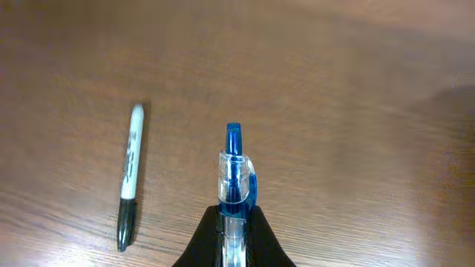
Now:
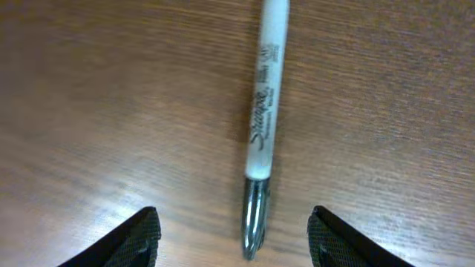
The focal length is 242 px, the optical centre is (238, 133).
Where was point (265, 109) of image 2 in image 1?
[129, 162]
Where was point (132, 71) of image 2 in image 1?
[67, 141]
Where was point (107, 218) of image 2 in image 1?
[36, 230]
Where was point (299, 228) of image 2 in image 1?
[155, 232]
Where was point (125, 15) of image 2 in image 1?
[67, 114]
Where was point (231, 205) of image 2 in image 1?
[115, 218]
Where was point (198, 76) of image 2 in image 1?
[102, 145]
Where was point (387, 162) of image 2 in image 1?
[198, 191]
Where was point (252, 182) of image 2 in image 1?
[123, 201]
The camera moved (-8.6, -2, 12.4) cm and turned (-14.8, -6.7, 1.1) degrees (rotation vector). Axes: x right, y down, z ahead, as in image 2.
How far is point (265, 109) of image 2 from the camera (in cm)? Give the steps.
In image 1: (129, 162)
Lens distortion: small
Corrected for the turn = (129, 162) rotated by (14.8, 6.7, -1.1) degrees = (161, 101)
Disparity in x = 161 − 265 = -104 px
Pixels from centre = 161 − 238 = -77 px
Depth = (focal length × move right − pixels from centre × move ahead) ÷ disparity = (242 × (-8.6) − (-77) × 12.4) ÷ (-104) = (-2081.2 − (-954.8)) ÷ (-104) = -1126.4 ÷ (-104) = 10.8 cm
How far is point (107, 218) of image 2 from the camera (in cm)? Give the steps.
In image 1: (36, 230)
Lens distortion: small
Corrected for the turn = (36, 230) rotated by (14.8, 6.7, -1.1) degrees = (91, 161)
Disparity in y = 161 − 218 = -57 px
Pixels from centre = 161 − 133 = 28 px
Depth = (focal length × move down − pixels from centre × move ahead) ÷ disparity = (242 × (-2) − 28 × 12.4) ÷ (-57) = (-484 − 347.2) ÷ (-57) = -831.2 ÷ (-57) = 14.6 cm
